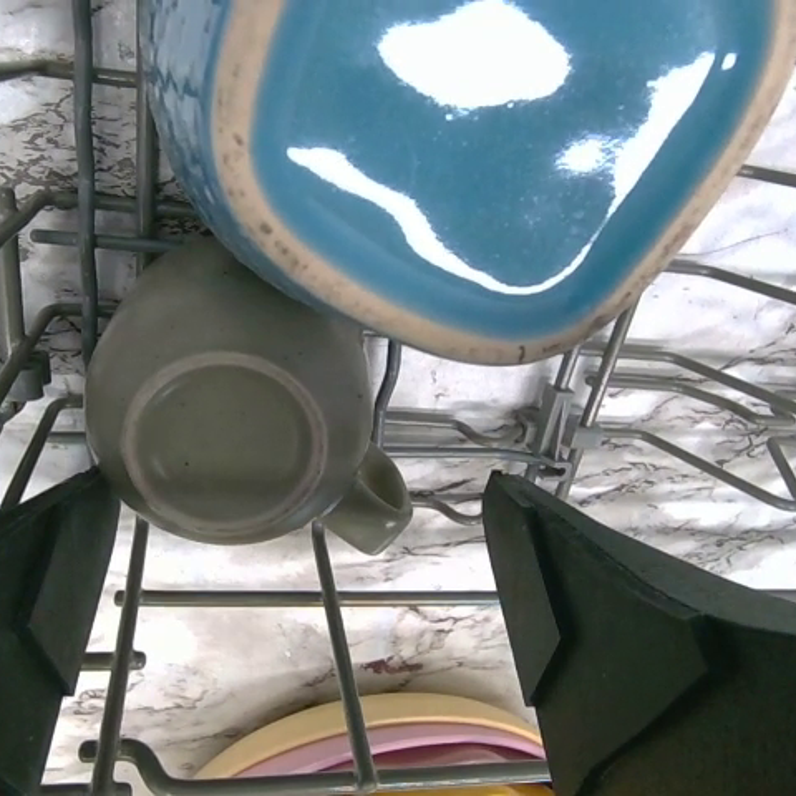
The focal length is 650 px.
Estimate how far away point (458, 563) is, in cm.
24.7
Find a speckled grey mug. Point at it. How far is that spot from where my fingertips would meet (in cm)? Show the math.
Where the fingertips would meet: at (299, 488), depth ≈ 14.9 cm
Speckled grey mug: at (229, 393), depth ≈ 11.7 cm
Ahead = object depth − fingertip depth = 11.7 − 14.9 = -3.2 cm
Right of the fingertips ≈ -1.1 cm
Down from the fingertips ≈ -2.1 cm
Straight-line distance = √(ahead² + right² + down²) = √((-3.2)² + (-1.1)² + (-2.1)²) = 4.0 cm
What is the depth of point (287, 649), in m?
0.26
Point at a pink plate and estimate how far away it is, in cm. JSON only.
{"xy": [329, 753], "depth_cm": 23.1}
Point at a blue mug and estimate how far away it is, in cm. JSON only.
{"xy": [465, 174], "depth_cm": 5.9}
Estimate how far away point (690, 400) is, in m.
0.23
